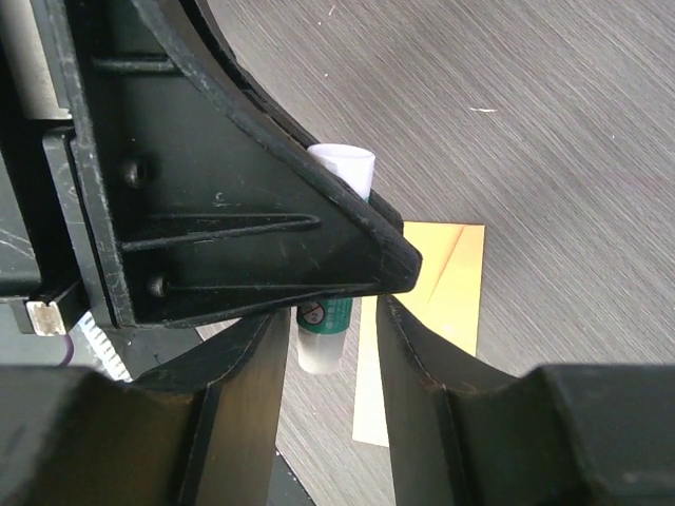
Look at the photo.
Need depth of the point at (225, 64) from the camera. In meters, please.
0.118 meters
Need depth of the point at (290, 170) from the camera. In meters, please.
0.102 meters
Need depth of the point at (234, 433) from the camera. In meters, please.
0.074 meters
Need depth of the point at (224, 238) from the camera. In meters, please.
0.103 meters
